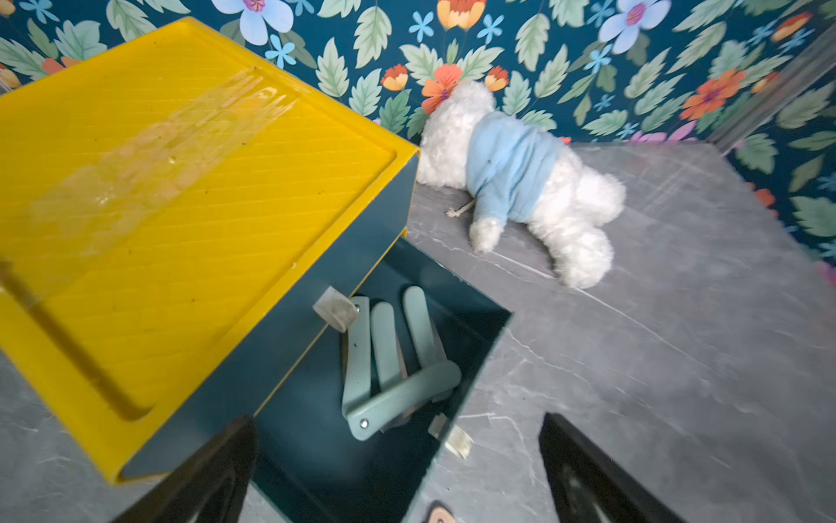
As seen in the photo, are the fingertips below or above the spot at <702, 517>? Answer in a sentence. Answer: In the photo, the fingertips are above the spot at <702, 517>.
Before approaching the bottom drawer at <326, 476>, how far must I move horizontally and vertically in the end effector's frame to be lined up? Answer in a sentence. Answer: The alignment correction needed for the bottom drawer at <326, 476> in the gripper's frame is 2.3 in to the left and 5.7 in down.
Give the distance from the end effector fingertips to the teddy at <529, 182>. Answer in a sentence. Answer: Right now, the teddy at <529, 182> is 13.6 in from the gripper tips.
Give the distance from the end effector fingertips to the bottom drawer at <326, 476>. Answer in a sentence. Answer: Right now, the bottom drawer at <326, 476> is 6.7 in from the gripper tips.
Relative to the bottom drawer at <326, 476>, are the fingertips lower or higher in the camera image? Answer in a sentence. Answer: In the camera image, the fingertips appear higher than the bottom drawer at <326, 476>.
